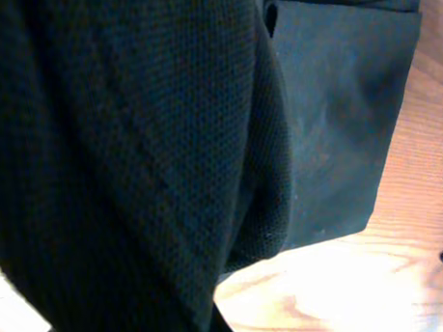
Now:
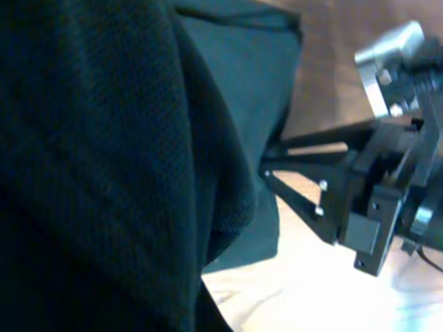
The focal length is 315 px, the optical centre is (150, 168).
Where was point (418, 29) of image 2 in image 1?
out of view
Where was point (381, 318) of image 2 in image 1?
[409, 311]
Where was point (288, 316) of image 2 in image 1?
[334, 296]
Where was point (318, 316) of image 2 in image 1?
[359, 300]
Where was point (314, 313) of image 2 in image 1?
[355, 297]
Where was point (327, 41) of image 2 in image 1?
[428, 40]
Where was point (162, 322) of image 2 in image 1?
on the gripper
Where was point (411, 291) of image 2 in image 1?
[440, 291]
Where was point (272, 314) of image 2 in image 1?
[322, 292]
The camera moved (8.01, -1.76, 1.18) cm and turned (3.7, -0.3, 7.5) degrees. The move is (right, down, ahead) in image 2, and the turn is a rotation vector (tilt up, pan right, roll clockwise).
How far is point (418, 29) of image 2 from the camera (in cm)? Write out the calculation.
Same point in image 1: out of view, so can't triangulate
Estimated depth ≈ 15.1 cm
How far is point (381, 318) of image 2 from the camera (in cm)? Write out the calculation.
Same point in image 1: (409, 311)
Lens distortion: small
Without the rotation = (409, 311) rotated by (-3.7, 0.3, -7.5) degrees = (438, 300)
Shift in x = 438 - 381 = 57 px
Pixels from centre = 438 - 150 = 288 px
Depth = (focal length × move right - pixels from centre × move ahead) / shift = (315 × 8.01 - 288 × 1.18) / 57 = (2523.15 - 339.84) / 57 = 2183.31 / 57 = 38.3 cm
